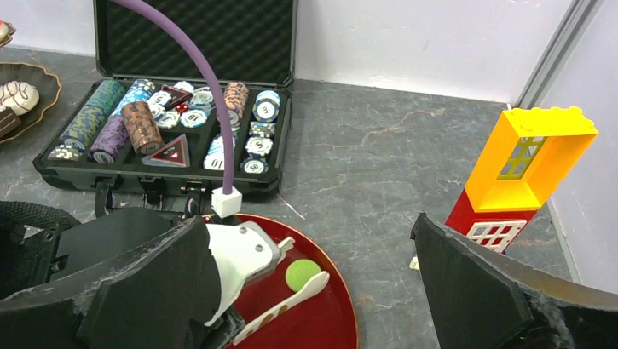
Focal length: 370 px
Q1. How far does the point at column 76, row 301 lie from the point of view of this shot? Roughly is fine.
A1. 7 centimeters

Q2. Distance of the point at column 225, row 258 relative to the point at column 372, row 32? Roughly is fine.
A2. 56 centimeters

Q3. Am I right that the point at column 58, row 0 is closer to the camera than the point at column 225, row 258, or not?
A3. no

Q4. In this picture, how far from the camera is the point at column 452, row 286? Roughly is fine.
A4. 11 centimeters

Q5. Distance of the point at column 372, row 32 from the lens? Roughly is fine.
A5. 67 centimeters

